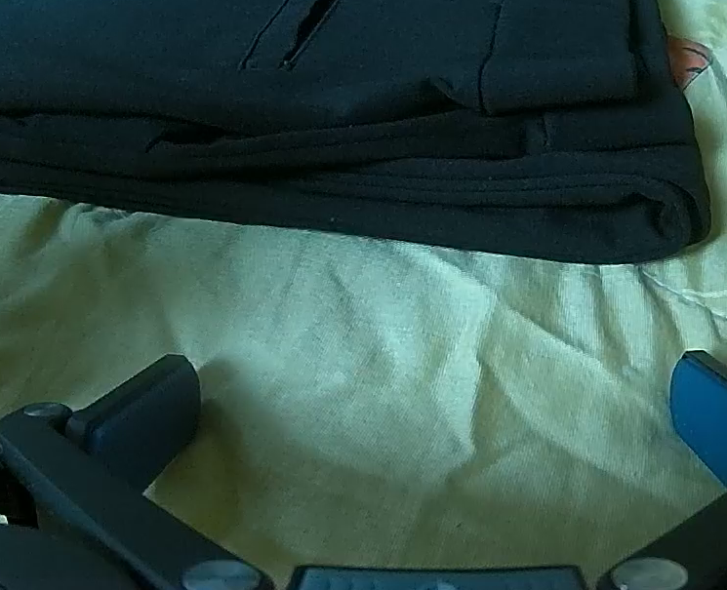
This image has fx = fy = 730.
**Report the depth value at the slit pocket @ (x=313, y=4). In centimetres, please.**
Close to 22.7 centimetres.

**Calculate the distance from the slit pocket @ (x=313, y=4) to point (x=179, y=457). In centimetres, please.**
About 15.5 centimetres.

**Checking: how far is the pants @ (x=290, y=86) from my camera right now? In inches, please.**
The depth is 7.6 inches.

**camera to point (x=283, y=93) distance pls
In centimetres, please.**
That's 19.0 centimetres.

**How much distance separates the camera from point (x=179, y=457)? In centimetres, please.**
14.0 centimetres, roughly.

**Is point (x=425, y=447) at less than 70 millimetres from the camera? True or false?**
False.

